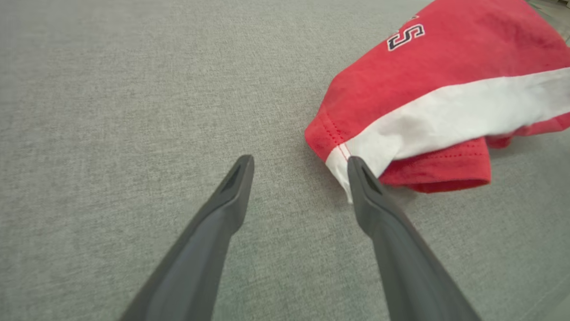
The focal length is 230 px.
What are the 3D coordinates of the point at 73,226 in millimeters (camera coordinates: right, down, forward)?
(-98, 31, 108)

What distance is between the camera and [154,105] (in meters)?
0.150

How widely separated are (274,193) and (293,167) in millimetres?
21

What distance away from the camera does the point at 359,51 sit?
23.1 centimetres

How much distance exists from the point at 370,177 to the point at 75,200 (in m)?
0.139

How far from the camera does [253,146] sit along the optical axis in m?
0.146

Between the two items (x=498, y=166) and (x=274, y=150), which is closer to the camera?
(x=274, y=150)

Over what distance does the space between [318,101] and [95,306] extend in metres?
0.170

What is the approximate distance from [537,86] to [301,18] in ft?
0.733

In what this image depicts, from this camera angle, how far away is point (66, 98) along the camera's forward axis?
0.466ft

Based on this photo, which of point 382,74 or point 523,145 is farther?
point 523,145

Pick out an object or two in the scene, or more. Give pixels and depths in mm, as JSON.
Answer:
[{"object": "garment", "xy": [439, 82], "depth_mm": 120}]

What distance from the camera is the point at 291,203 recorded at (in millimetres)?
133

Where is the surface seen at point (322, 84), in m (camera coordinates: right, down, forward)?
(0.032, -0.063, 0.189)

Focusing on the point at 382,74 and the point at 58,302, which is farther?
the point at 382,74

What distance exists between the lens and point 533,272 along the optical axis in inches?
5.81

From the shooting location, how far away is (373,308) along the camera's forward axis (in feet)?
0.385

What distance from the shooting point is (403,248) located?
0.064m
